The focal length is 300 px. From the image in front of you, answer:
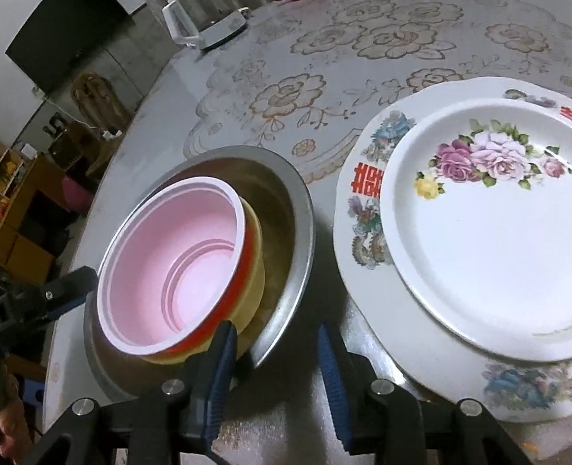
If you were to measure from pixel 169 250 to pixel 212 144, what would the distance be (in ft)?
0.534

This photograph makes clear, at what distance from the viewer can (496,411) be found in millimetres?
71

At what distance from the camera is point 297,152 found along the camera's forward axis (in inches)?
9.24

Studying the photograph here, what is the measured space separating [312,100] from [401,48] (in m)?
0.123

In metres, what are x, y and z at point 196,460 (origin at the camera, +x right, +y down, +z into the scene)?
(-0.052, 0.135, 0.135)

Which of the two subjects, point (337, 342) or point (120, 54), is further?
point (120, 54)

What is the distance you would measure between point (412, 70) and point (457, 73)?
43 millimetres

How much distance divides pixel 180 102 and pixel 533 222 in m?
0.477

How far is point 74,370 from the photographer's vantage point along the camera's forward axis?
8.76 inches

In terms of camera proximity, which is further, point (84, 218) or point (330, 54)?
point (84, 218)

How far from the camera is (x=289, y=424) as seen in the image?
0.130 meters

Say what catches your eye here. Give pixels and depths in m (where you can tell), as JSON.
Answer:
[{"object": "white stand", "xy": [199, 20], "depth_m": 0.502}, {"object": "steel basin", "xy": [283, 195], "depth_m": 0.152}, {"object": "pink bowl", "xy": [175, 269], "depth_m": 0.176}, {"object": "small flowered plate", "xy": [515, 239], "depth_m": 0.116}, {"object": "red-and-yellow bowl", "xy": [251, 249], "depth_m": 0.128}, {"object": "larger patterned plate", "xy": [525, 387]}]

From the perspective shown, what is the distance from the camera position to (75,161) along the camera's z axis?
2.020 meters

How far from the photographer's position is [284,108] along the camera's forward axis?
0.280 metres

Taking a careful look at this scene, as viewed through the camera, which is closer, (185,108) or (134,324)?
(134,324)

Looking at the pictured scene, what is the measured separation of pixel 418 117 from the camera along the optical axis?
0.515ft

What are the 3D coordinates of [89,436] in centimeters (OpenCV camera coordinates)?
(-4.6, 4.8, 4.8)

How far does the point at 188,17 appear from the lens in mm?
482
